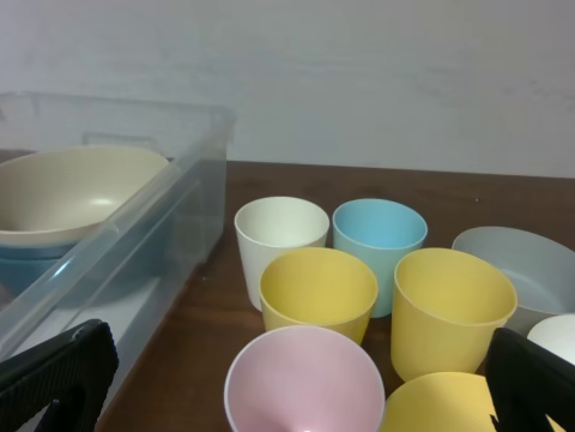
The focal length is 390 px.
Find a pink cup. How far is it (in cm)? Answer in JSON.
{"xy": [304, 384], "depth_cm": 23.0}
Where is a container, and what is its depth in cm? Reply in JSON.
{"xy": [97, 274], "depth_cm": 18.7}
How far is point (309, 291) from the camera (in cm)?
28.9
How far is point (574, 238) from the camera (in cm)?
45.2
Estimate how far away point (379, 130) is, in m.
0.578
